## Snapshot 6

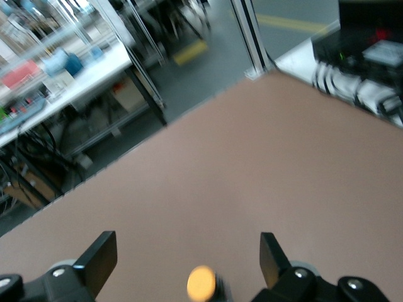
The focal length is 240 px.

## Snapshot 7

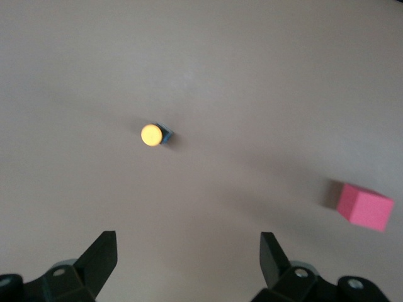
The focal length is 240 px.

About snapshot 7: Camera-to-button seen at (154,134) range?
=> About 43.9 centimeters.
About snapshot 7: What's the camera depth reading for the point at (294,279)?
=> About 10.0 centimeters.
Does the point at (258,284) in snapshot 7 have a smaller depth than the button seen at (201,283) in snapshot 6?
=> No.
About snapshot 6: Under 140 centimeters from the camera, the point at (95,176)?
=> Yes.
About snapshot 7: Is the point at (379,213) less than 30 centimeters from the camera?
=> No.
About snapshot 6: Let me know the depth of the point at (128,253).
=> About 47.7 centimeters.
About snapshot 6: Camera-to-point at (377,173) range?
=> About 37.3 centimeters.
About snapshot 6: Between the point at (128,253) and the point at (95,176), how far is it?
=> About 32.3 centimeters.
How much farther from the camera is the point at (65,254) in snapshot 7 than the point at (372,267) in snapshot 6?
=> 29.3 centimeters.
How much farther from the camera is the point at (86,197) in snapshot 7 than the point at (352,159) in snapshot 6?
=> 15.6 centimeters.
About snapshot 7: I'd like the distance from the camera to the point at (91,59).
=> About 51.6 centimeters.
